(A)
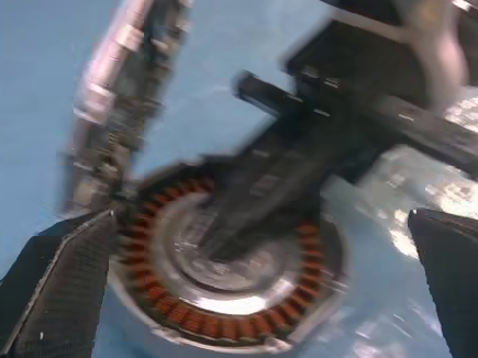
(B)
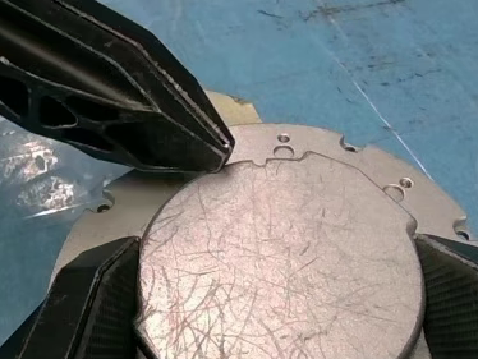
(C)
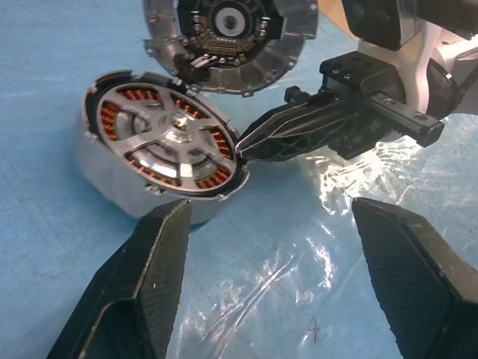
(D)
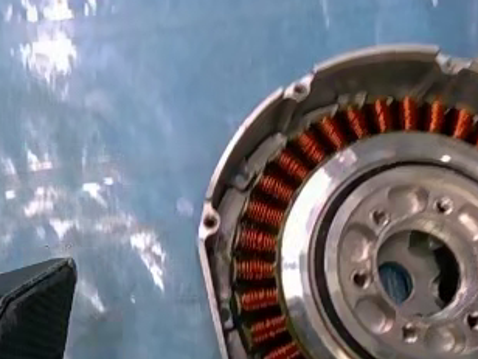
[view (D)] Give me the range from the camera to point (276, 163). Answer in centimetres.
13.5 cm or so.
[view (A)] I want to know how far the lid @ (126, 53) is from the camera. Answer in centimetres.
About 11.6 cm from the camera.
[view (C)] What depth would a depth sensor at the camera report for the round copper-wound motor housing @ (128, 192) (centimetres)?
13.7 cm.
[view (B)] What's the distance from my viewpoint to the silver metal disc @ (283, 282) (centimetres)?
9.4 cm.
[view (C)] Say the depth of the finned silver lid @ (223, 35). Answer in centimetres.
16.0 cm.
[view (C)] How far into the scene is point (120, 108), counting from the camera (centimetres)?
The depth is 15.1 cm.
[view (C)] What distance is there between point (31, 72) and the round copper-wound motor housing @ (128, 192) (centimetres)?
Estimated: 12.9 cm.
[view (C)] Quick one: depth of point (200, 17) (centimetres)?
Estimated at 15.3 cm.
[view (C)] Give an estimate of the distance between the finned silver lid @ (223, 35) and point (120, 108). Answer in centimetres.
Best guess: 6.7 cm.
